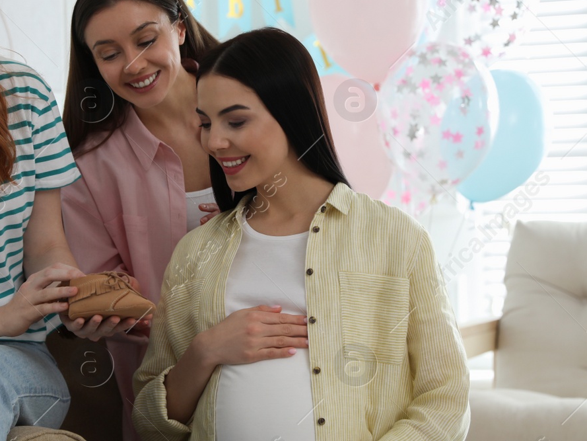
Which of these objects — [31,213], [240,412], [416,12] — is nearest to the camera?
[240,412]

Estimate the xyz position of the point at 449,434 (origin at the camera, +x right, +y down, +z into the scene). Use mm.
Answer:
(216, 297, 1205)

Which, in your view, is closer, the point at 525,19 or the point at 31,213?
the point at 31,213

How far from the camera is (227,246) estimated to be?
1.41 m

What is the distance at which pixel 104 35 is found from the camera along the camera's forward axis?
5.30ft

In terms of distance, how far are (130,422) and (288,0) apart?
8.84 ft

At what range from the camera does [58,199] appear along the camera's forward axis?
60.5 inches

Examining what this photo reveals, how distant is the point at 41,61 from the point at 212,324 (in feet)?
6.01

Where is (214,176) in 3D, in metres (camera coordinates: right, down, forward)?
(-0.14, -0.08, 1.51)

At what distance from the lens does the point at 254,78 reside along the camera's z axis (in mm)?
1377

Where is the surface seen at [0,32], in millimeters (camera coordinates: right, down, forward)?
(-942, -607, 2703)

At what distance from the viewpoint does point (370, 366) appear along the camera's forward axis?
1.27 m

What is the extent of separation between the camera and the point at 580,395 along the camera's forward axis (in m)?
2.67

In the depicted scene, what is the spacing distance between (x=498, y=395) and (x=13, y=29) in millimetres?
1902

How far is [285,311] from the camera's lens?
1.33 meters

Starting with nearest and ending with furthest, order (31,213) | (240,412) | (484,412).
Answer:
(240,412) → (31,213) → (484,412)

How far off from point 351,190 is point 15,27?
5.81 ft

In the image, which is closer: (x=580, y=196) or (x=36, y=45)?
(x=36, y=45)

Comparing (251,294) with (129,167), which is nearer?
(251,294)

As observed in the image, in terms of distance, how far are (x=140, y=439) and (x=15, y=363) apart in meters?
0.43

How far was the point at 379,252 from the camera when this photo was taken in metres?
1.33

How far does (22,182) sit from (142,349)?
470mm

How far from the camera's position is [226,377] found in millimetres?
1293
